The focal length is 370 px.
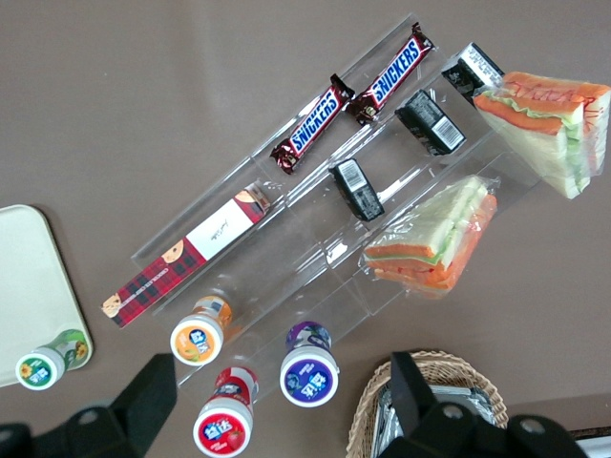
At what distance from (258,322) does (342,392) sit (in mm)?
180

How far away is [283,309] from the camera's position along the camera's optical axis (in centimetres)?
56.8

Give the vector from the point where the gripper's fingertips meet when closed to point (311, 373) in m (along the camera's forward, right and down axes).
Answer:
(0.182, 0.012, 0.079)

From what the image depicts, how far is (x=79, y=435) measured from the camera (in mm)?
89

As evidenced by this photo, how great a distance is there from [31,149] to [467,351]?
2.394ft

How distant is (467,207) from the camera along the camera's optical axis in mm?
350

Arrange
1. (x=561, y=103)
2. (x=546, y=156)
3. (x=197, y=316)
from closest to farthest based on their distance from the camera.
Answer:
(x=561, y=103)
(x=546, y=156)
(x=197, y=316)

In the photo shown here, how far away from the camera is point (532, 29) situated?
20.07 inches

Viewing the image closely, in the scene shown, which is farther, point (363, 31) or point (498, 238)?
point (498, 238)

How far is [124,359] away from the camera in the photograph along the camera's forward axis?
58.3cm

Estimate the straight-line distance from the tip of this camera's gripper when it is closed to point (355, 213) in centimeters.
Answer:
28.0

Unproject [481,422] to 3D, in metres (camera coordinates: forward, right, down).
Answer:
(0.097, 0.046, 0.051)

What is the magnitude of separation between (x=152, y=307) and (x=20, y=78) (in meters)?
0.378

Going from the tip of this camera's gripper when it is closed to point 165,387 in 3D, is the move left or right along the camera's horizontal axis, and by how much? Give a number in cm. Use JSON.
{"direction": "left", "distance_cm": 4.1}

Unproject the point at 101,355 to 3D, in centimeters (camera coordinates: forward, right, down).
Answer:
(58.3, -33.2, 20.1)

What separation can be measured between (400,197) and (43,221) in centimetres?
53.4

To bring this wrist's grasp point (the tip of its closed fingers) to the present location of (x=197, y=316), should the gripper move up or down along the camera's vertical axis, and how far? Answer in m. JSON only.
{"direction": "down", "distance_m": 0.042}

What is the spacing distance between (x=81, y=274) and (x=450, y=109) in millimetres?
600

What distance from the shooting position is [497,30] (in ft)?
1.672

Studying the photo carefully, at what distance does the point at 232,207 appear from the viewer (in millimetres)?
435

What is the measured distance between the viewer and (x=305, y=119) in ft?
1.573

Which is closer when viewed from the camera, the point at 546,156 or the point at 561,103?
the point at 561,103

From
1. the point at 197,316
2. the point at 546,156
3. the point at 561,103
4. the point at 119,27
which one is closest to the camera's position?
the point at 561,103

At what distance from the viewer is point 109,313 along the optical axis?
0.452 m

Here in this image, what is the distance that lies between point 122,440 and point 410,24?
1.870ft

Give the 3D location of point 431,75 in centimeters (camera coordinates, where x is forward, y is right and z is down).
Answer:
(50.9, 17.0, -21.4)

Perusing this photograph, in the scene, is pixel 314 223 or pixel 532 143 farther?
pixel 314 223
